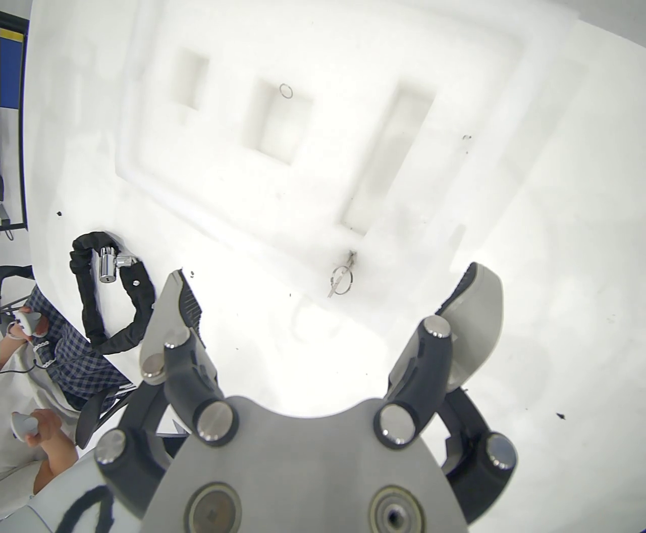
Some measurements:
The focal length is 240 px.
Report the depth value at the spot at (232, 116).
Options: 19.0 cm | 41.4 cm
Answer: 19.0 cm
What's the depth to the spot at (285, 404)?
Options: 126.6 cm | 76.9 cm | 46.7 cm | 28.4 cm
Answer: 28.4 cm
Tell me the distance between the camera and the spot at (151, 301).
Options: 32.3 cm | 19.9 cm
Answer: 32.3 cm
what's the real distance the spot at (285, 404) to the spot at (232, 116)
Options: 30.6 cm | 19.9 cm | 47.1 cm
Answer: 30.6 cm
